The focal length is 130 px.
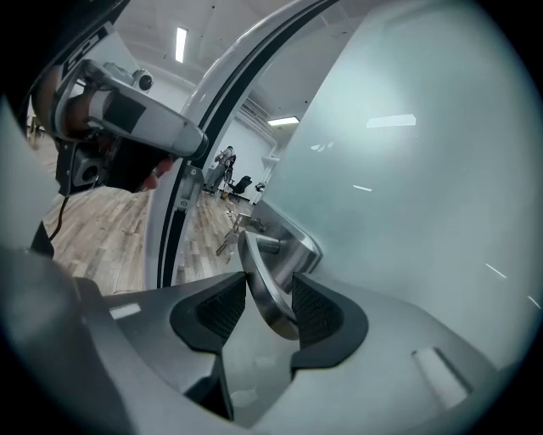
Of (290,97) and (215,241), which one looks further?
(290,97)

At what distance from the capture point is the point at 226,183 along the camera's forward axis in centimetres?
309.6

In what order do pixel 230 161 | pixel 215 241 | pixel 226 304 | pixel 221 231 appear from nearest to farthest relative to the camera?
pixel 226 304, pixel 215 241, pixel 221 231, pixel 230 161

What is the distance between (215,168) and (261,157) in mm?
1647

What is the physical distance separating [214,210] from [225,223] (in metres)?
0.43

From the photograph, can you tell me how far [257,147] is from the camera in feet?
12.18

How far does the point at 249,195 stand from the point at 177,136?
4.10 metres

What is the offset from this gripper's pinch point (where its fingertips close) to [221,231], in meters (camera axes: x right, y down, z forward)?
(-0.779, 0.250, 1.806)

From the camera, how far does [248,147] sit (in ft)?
11.66

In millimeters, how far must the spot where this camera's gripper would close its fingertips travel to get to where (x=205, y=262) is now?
1423

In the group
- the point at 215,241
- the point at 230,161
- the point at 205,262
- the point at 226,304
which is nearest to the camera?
the point at 226,304

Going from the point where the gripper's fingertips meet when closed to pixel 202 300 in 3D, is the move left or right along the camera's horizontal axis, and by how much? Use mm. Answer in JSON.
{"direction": "left", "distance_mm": 27}

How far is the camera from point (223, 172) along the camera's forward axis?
2924mm

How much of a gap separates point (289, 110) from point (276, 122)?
510 millimetres

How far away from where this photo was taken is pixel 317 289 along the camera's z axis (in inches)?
2.80

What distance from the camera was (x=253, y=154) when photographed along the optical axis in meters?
3.72

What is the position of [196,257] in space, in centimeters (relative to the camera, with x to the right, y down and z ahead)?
(-82.3, 48.8, 123.2)

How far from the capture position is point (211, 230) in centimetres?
179.2

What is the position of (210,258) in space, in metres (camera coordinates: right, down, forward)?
(-0.698, 0.531, 1.331)

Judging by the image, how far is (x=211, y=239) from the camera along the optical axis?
5.343 feet

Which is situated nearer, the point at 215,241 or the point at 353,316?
the point at 353,316

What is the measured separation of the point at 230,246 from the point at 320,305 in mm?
1802

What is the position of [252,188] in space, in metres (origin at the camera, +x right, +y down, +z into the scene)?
(-0.635, -0.780, 4.072)

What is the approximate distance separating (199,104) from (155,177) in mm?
120

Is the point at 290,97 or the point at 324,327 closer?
the point at 324,327

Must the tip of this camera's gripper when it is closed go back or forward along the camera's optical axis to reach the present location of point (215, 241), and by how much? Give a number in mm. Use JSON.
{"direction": "forward", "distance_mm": 1522}

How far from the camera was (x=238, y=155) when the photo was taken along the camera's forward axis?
11.468 ft
